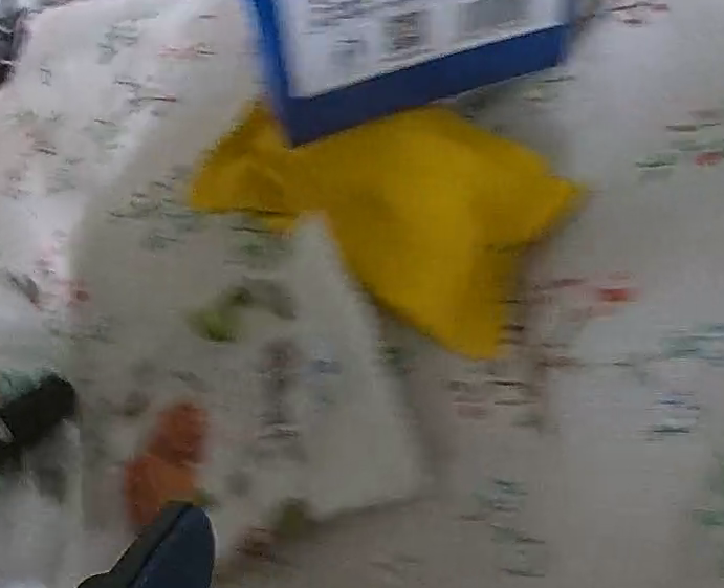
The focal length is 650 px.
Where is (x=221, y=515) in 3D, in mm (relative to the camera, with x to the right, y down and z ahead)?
(-42, 62, 174)

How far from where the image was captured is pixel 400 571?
14.5 centimetres

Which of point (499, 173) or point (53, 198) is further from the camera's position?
point (53, 198)

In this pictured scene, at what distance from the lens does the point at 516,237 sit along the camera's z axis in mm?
156

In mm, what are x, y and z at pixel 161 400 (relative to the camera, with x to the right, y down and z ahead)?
(-66, 34, 201)

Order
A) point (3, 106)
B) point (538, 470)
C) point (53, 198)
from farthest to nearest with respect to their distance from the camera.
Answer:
point (3, 106) > point (53, 198) > point (538, 470)

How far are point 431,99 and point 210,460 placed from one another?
12.1cm

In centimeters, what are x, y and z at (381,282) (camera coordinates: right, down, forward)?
(0.5, -0.3, 17.1)

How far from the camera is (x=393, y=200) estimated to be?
174 millimetres

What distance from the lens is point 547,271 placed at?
0.157m

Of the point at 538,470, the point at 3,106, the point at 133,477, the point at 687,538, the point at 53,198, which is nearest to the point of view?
the point at 687,538

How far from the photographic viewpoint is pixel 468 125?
0.573 ft

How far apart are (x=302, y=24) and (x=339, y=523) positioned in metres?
0.121

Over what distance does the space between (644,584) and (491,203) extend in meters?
0.098

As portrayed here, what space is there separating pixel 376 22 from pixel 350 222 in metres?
0.056

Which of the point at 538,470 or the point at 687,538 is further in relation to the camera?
the point at 538,470

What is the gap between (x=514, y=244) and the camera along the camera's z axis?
156 millimetres

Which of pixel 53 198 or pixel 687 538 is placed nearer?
pixel 687 538

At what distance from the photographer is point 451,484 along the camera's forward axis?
0.487 ft

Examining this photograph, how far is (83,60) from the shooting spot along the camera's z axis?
326 mm

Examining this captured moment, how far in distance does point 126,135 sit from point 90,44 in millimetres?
104

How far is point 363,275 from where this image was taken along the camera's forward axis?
0.175m

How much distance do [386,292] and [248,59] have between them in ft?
0.456
